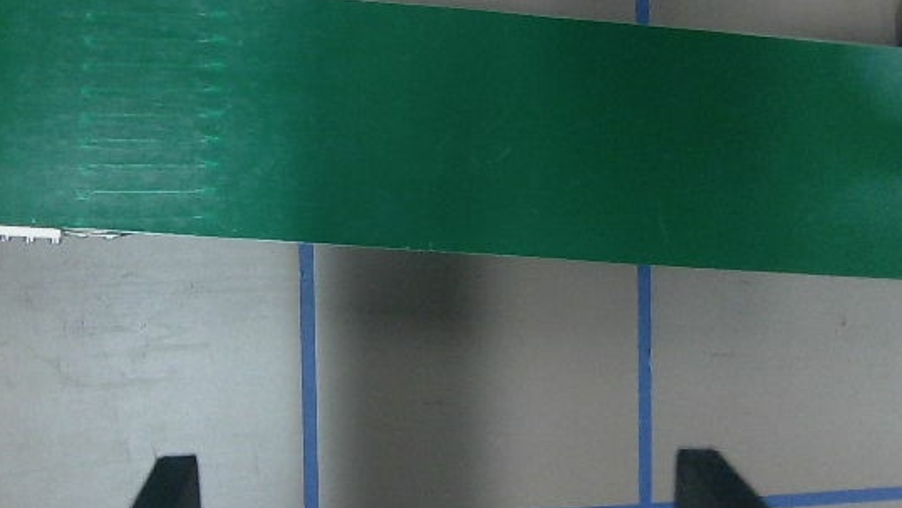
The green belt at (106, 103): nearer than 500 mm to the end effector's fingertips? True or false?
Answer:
True.
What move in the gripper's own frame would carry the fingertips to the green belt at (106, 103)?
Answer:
Left: 168 mm, up: 77 mm, forward: 306 mm.
